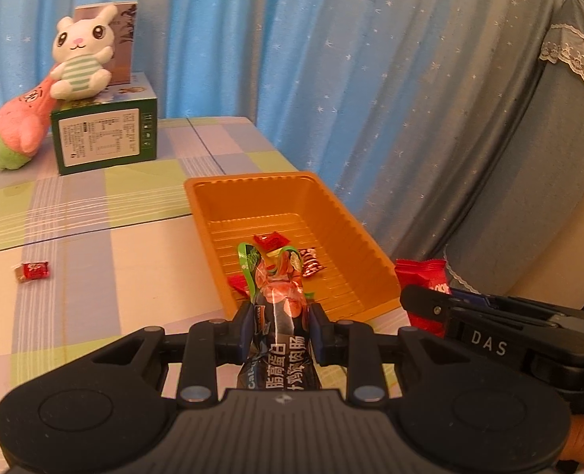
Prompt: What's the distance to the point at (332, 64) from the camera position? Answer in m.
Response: The range from the camera to the point at (332, 64) is 0.758 m.

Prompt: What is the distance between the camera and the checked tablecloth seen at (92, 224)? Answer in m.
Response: The checked tablecloth seen at (92, 224) has a depth from the camera of 0.364 m.

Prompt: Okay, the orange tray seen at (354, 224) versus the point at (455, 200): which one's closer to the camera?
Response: Of the orange tray seen at (354, 224) and the point at (455, 200), the lower depth value goes to the orange tray seen at (354, 224).

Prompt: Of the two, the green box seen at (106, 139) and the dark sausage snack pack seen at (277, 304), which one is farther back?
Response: Of the pair the green box seen at (106, 139) and the dark sausage snack pack seen at (277, 304), the one farther out is the green box.

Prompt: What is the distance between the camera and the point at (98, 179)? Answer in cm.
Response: The point at (98, 179) appears at a camera distance of 43.8 cm.

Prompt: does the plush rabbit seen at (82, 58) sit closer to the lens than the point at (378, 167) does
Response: yep

